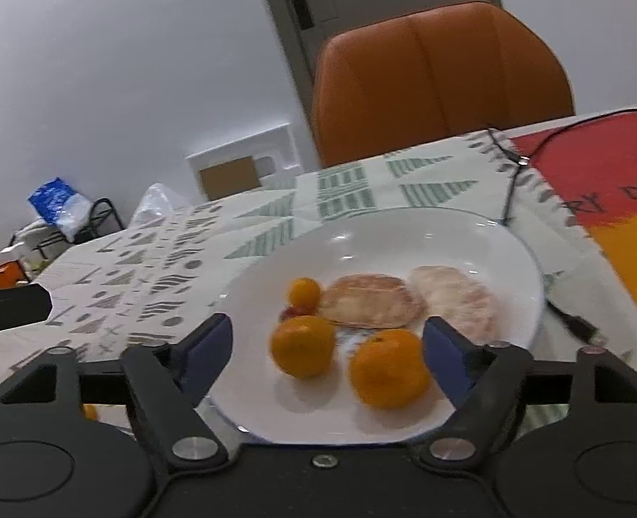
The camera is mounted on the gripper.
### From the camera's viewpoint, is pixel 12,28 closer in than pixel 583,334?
No

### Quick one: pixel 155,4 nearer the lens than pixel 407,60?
No

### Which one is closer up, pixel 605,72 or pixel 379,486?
Pixel 379,486

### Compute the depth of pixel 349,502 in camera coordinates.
5.0 centimeters

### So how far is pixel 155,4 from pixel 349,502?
187.0 centimeters

